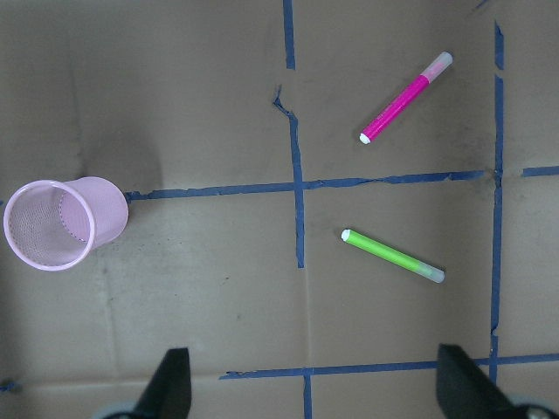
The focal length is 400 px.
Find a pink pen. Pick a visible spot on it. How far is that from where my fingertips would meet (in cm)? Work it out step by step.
Where the fingertips would meet: pixel (311, 358), depth ≈ 16.0 cm
Pink pen: pixel (406, 97), depth ≈ 45.4 cm
Ahead = object depth - fingertip depth = 45.4 - 16.0 = 29.4 cm
Right of the fingertips ≈ 12.6 cm
Down from the fingertips ≈ -18.3 cm
Total distance = sqrt(ahead^2 + right^2 + down^2) = sqrt(29.4^2 + 12.6^2 + (-18.3)^2) = 36.9 cm
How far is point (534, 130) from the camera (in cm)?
46.9
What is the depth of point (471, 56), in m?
0.457
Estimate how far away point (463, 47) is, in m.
0.456
